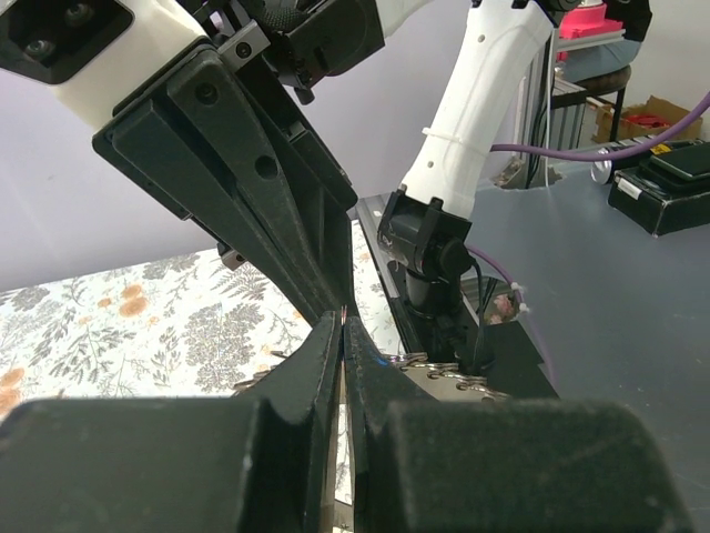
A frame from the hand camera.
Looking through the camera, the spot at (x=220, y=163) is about 17 cm away.
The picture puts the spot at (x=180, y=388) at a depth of 48 cm.
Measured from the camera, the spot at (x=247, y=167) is 16 cm away.
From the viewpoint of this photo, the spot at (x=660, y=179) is 58 cm away.
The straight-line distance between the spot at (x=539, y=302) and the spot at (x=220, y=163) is 45 cm.
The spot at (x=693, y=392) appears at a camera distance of 39 cm.
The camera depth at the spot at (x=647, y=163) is 61 cm.
